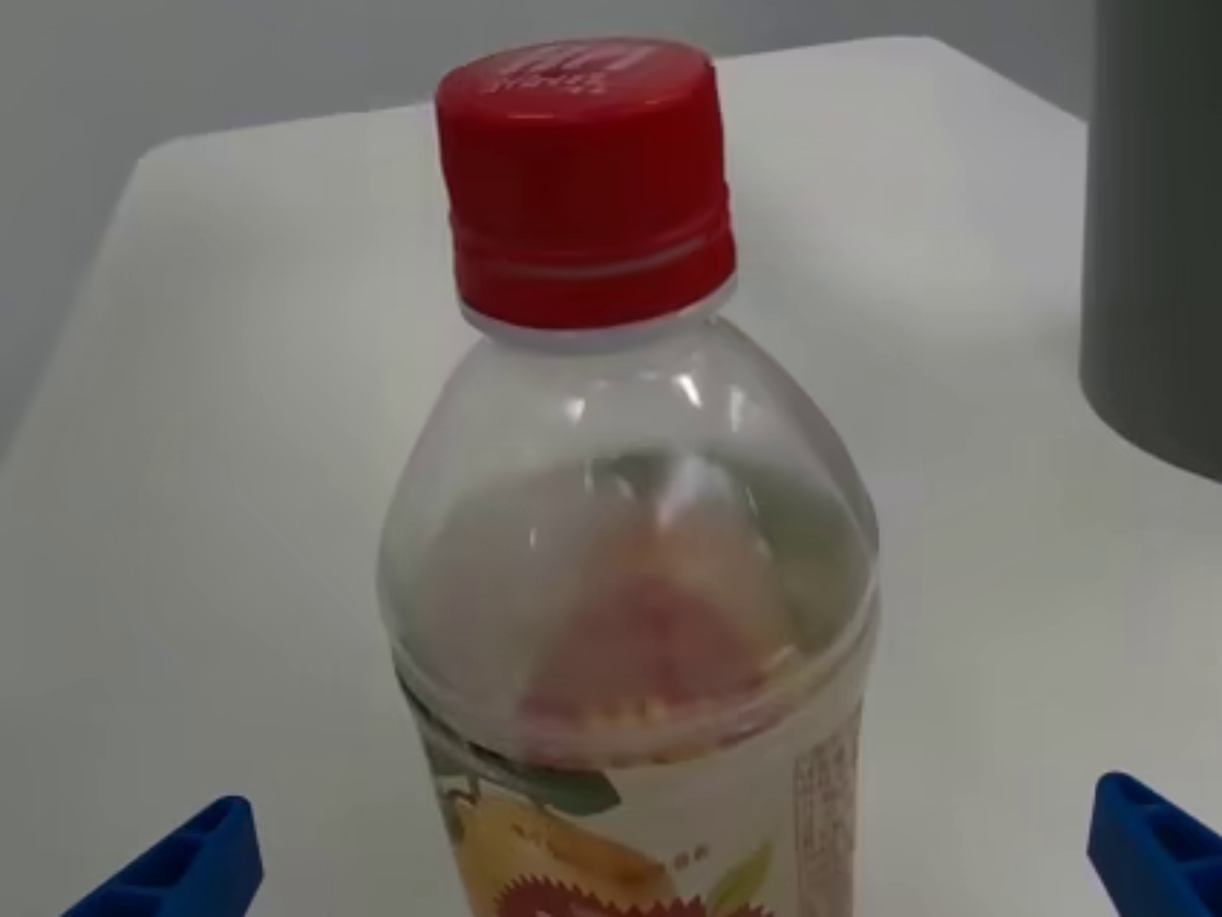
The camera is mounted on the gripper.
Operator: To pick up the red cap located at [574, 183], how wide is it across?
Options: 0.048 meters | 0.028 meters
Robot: 0.028 meters
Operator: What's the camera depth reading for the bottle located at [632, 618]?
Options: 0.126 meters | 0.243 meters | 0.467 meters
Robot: 0.126 meters
